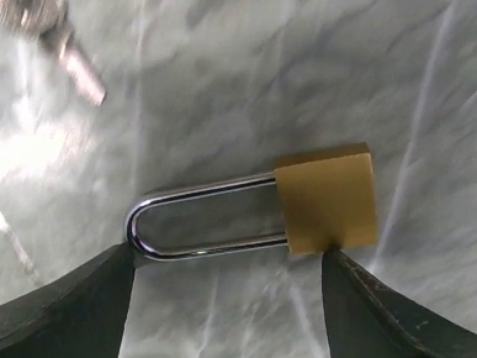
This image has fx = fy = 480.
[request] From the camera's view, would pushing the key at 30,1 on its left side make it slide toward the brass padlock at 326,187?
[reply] yes
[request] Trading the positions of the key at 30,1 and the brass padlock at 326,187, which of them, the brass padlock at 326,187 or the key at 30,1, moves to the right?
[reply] the key
